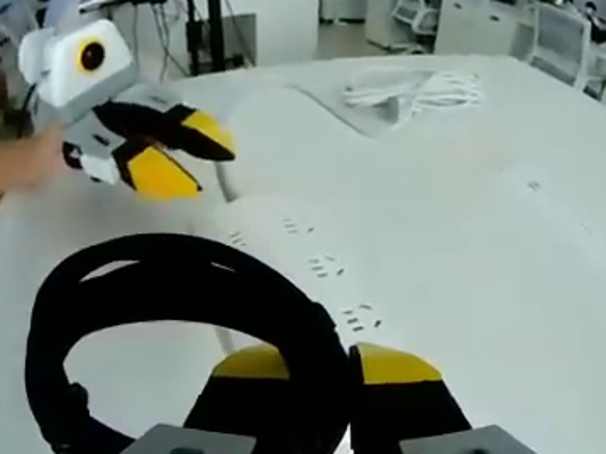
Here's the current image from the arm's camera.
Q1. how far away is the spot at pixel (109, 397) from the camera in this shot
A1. 188 millimeters

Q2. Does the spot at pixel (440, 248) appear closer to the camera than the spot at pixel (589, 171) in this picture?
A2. yep

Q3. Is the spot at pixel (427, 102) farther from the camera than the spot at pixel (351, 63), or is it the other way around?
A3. the spot at pixel (351, 63)

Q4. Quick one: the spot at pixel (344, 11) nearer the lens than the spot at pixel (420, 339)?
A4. nope

